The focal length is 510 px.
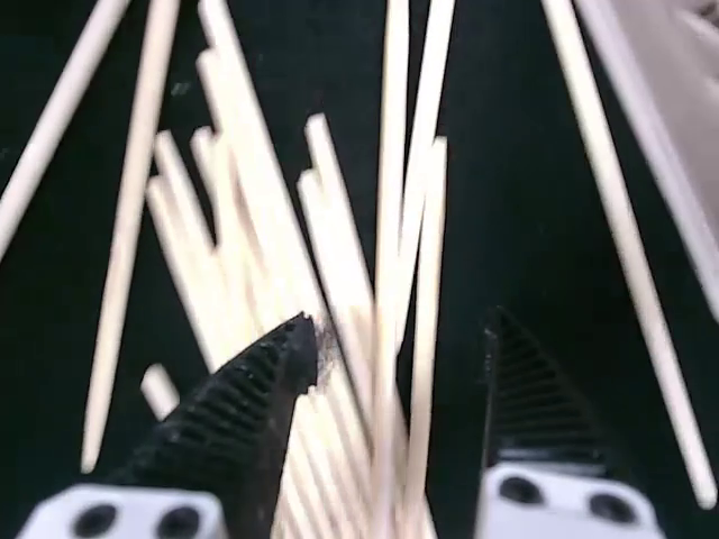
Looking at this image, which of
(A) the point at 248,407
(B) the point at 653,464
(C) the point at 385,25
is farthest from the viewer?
(B) the point at 653,464

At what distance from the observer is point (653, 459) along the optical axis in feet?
0.542

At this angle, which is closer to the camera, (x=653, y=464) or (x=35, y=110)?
(x=35, y=110)

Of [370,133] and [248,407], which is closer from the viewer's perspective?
[248,407]

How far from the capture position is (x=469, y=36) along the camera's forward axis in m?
0.131

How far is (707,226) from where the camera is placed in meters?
0.145

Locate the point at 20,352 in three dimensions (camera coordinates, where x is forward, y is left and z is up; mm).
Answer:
(146, 95, -26)

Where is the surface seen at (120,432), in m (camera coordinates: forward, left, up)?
(0.153, 0.069, -0.051)

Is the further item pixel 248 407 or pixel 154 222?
pixel 154 222

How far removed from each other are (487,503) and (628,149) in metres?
0.109

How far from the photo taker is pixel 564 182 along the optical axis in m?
0.141

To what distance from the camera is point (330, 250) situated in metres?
0.143

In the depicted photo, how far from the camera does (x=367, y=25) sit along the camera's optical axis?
0.424 feet

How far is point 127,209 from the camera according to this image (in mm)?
138

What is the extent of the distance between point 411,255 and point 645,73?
77 mm

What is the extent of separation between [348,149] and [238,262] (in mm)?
43

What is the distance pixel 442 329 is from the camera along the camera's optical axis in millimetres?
150

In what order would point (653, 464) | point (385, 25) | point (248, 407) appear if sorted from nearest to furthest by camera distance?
point (248, 407) < point (385, 25) < point (653, 464)

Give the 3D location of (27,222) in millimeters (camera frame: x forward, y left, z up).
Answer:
(138, 87, 10)

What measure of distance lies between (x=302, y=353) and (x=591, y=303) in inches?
3.43

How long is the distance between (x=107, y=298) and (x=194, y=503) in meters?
0.087

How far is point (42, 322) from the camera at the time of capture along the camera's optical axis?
14.4cm

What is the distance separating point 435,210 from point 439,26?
0.154 ft
